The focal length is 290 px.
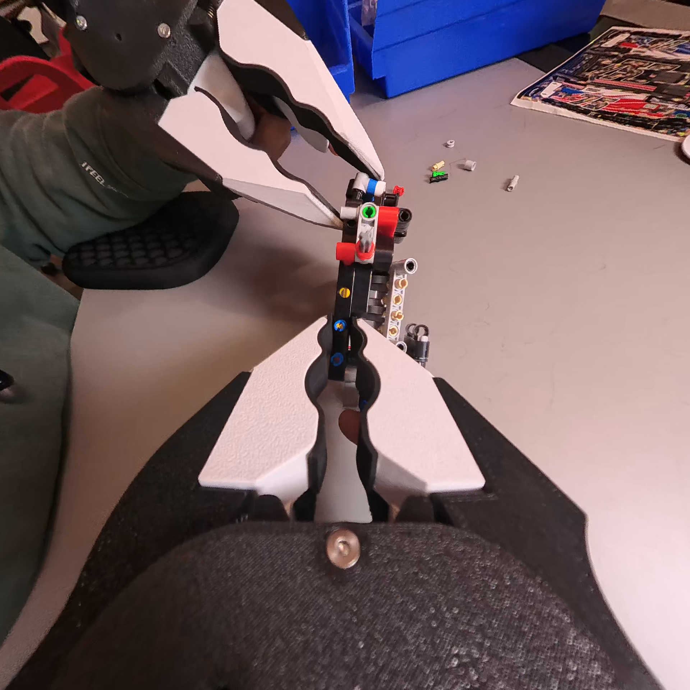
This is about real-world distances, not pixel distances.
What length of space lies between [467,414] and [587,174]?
0.288 meters

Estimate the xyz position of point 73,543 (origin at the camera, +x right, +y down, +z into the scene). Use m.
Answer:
(-0.164, 0.120, 0.175)

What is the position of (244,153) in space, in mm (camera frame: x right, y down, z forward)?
(-48, -91, 138)

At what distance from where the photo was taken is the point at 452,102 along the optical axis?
0.342 meters

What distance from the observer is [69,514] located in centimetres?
18.4

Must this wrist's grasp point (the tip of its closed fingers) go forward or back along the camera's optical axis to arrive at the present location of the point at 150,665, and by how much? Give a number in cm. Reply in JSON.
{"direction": "back", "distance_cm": 11.5}

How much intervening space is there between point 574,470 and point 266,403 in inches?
6.27

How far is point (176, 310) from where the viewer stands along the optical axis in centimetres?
25.7

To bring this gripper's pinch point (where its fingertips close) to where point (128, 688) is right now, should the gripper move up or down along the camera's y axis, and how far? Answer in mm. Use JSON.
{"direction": "down", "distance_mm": 58}

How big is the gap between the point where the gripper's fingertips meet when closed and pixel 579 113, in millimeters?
342

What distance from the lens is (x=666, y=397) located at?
15.4 centimetres

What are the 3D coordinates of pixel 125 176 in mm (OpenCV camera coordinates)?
(-197, -151, 260)

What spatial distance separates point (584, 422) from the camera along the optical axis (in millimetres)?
156

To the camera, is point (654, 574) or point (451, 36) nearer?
point (654, 574)

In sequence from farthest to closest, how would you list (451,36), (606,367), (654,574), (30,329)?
(451,36), (30,329), (606,367), (654,574)

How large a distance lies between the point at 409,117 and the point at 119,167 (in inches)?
12.21

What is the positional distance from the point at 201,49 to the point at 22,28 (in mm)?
5286

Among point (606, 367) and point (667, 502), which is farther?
point (606, 367)

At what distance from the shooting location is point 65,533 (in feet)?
0.586

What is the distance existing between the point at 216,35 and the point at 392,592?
21.6 cm

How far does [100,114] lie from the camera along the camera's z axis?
0.753 feet

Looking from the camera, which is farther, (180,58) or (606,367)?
(606,367)

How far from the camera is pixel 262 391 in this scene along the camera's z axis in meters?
0.088

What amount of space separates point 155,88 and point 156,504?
18.8 cm

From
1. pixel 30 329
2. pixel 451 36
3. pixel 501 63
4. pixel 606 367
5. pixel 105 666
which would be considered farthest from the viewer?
pixel 501 63

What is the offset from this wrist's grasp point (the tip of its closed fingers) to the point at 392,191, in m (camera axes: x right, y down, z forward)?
(0.046, -0.133, 0.125)

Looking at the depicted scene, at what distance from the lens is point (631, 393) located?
6.24 inches
